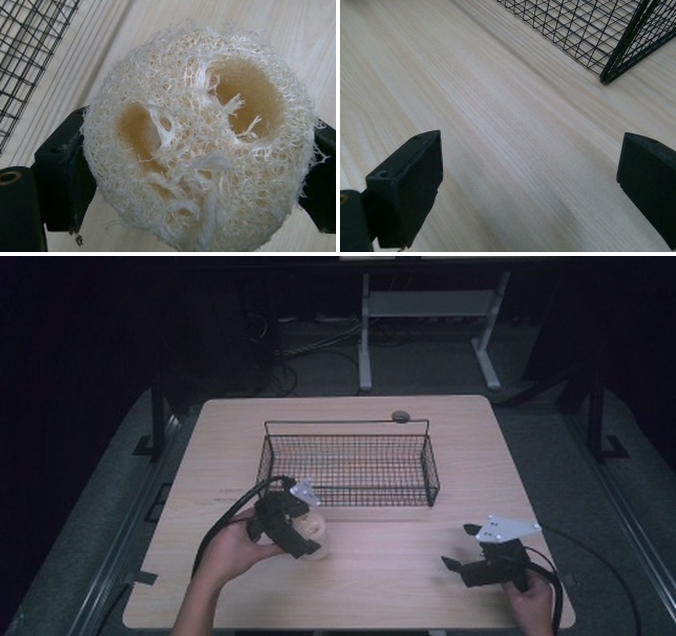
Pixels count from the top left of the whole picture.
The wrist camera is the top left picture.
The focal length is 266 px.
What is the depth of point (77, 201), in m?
0.074
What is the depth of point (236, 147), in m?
0.065
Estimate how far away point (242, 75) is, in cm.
7.3
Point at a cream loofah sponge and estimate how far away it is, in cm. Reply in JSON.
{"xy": [199, 142], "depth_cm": 6.6}
